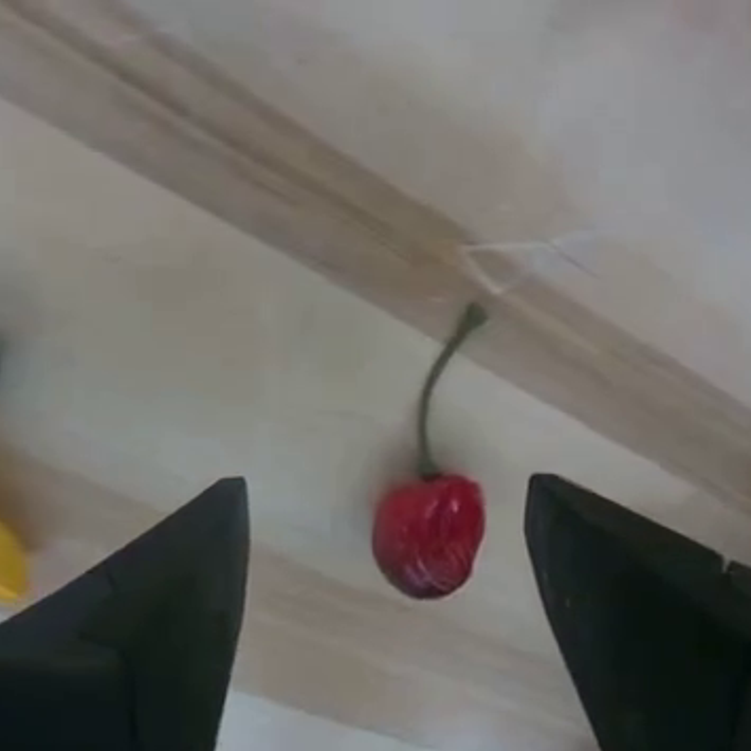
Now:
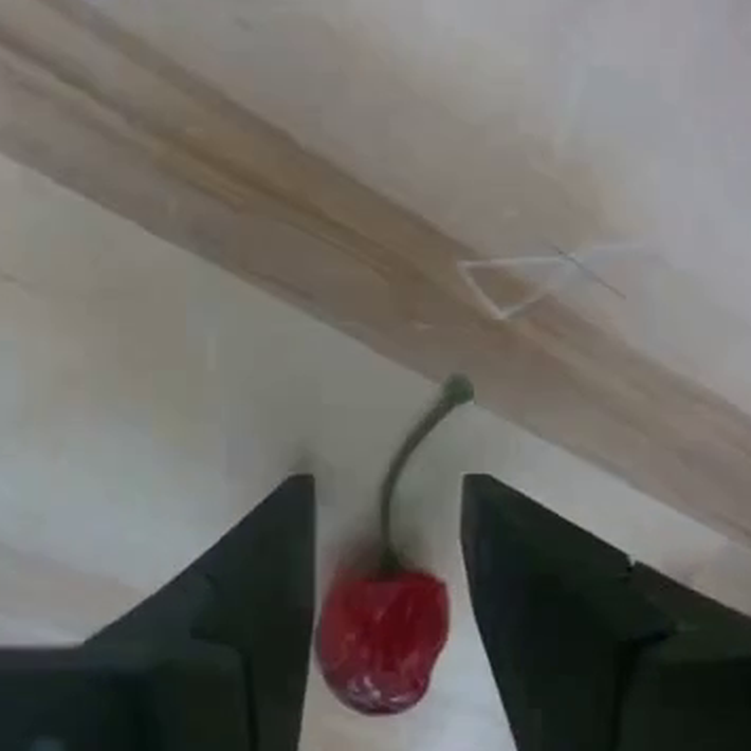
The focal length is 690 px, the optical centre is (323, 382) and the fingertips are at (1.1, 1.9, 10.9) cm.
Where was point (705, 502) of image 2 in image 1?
[674, 455]
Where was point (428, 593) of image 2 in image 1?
[465, 493]
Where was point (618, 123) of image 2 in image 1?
[583, 137]
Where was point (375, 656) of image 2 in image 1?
[424, 546]
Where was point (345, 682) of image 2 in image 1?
[401, 571]
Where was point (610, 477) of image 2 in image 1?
[593, 431]
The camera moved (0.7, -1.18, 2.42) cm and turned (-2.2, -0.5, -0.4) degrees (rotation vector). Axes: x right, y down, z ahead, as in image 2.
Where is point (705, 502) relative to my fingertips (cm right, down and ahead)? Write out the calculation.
Same point in image 1: (674, 455)
Lens distortion: small
Without the rotation = (674, 455) rotated by (2.2, 0.5, 0.4) degrees = (680, 431)
Disparity in y = 431 - 502 = -71 px
Pixels from centre = 431 - 382 = 49 px
Depth = (focal length * move down - pixels from centre * move ahead) / disparity = (690 * (-1.18) - 49 * 2.42) / (-71) = (-814.2 - 118.58) / (-71) = -932.78 / (-71) = 13.1 cm
Right of the camera = (x - centre x) * depth / focal length = (705 - 323) * 13.1 / 690 = 7.3 cm
Down from the camera = (y - centre y) * depth / focal length = (502 - 382) * 13.1 / 690 = 2.3 cm
From the fingertips = (right, down, depth) - fingertips = (7.3, 2.3, 13.1) - (1.1, 1.9, 10.9) = (6.2, 0.4, 2.2) cm
Between the fingers? no
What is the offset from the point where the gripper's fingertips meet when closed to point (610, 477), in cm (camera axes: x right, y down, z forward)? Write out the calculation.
Same point in image 1: (593, 431)
Lens distortion: small
Without the rotation = (593, 431) rotated by (2.2, 0.5, 0.4) degrees = (599, 406)
Disparity in y = 406 - 477 = -71 px
Pixels from centre = 406 - 382 = 24 px
Depth = (focal length * move down - pixels from centre * move ahead) / disparity = (690 * (-1.18) - 24 * 2.42) / (-71) = (-814.2 - 58.08) / (-71) = -872.28 / (-71) = 12.3 cm
Right of the camera = (x - centre x) * depth / focal length = (610 - 323) * 12.3 / 690 = 5.1 cm
Down from the camera = (y - centre y) * depth / focal length = (477 - 382) * 12.3 / 690 = 1.7 cm
From the fingertips = (right, down, depth) - fingertips = (5.1, 1.7, 12.3) - (1.1, 1.9, 10.9) = (4.0, -0.2, 1.4) cm
Between the fingers? maybe
